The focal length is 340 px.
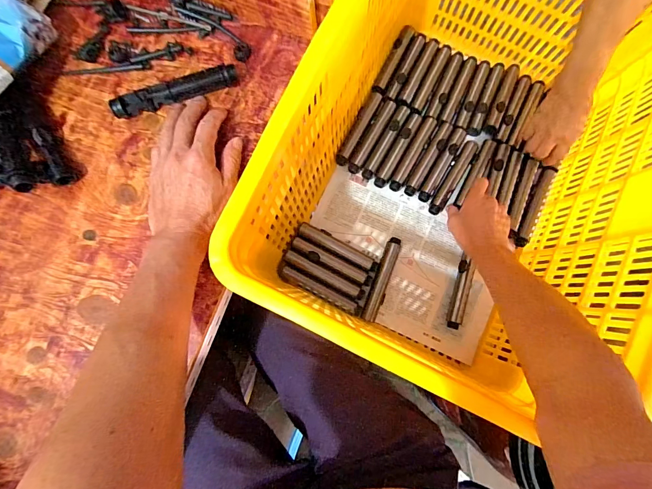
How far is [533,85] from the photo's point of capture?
628 millimetres

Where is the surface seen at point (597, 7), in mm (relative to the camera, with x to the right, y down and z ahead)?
(336, -294, 411)

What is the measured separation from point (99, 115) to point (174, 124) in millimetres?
108

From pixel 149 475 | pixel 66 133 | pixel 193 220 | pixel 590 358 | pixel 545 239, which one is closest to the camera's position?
pixel 149 475

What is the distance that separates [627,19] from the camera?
397mm

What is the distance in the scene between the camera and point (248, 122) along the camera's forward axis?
1.353ft

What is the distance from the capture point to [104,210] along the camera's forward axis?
1.305 feet

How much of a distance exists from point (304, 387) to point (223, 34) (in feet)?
1.61

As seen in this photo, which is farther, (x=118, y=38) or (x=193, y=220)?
(x=118, y=38)

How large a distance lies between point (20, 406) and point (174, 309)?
238 mm

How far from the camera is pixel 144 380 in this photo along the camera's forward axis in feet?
0.79

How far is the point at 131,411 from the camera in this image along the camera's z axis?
224mm

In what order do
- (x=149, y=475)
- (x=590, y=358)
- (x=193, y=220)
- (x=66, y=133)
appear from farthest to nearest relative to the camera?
(x=66, y=133)
(x=193, y=220)
(x=590, y=358)
(x=149, y=475)

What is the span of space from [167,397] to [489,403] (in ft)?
0.89

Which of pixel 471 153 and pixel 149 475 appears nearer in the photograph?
pixel 149 475

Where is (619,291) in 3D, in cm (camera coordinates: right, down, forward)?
(33.1, 5.3, 37.2)

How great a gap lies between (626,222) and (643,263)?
6.8cm

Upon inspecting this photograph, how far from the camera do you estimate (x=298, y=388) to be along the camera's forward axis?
522 millimetres

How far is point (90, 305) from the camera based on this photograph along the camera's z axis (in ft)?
1.26

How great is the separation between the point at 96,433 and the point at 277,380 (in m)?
0.34

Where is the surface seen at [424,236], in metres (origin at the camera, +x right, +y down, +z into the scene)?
(0.179, -0.014, 0.606)

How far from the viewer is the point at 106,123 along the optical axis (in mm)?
408

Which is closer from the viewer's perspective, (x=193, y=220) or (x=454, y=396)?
(x=454, y=396)
